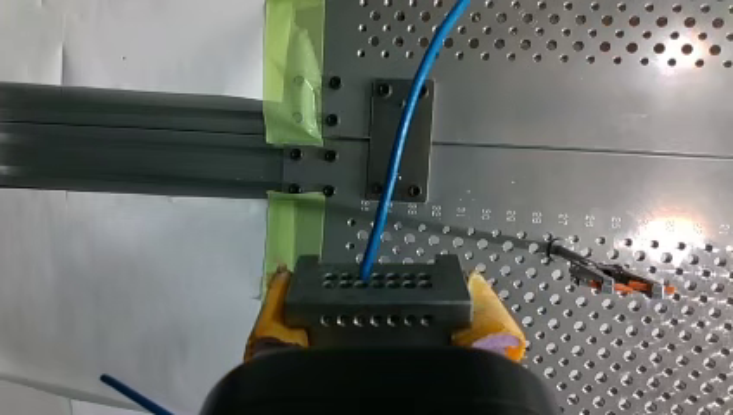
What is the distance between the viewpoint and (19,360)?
1.652ft

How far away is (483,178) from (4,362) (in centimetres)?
48.7

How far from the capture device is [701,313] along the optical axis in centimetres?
40.8

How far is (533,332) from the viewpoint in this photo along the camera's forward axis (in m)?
0.425

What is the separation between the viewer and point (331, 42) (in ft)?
1.417

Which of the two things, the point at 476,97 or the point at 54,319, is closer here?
the point at 476,97

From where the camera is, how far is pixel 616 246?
1.357 feet

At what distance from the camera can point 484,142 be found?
0.421 metres

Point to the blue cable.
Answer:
(403,137)

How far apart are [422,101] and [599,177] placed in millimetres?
152

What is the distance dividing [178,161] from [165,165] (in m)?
0.013

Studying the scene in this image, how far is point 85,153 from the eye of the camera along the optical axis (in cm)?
47.4

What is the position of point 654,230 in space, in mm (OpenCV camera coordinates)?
(224, 7, 409)

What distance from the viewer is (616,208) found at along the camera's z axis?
41.2cm

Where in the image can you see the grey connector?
[377,300]

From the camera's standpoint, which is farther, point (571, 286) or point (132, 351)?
point (132, 351)

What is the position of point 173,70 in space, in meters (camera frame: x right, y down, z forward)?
(-0.168, -0.131, 0.449)

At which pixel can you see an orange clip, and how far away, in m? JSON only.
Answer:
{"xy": [619, 279], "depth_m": 0.284}

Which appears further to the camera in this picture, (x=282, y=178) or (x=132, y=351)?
(x=132, y=351)

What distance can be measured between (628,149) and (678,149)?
0.037 metres
